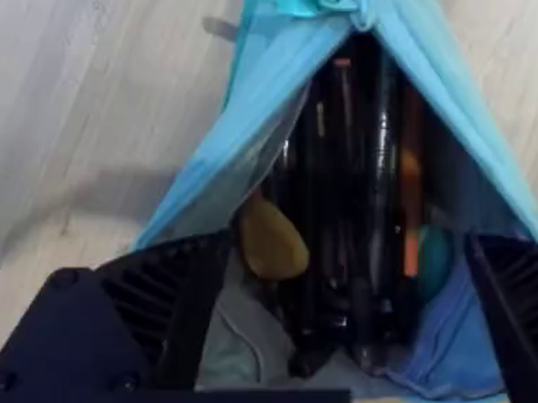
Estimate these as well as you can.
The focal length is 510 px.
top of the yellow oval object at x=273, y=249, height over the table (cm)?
3.4 centimetres
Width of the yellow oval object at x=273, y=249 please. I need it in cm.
3.7 centimetres
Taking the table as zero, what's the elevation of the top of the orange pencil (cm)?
4.4 centimetres
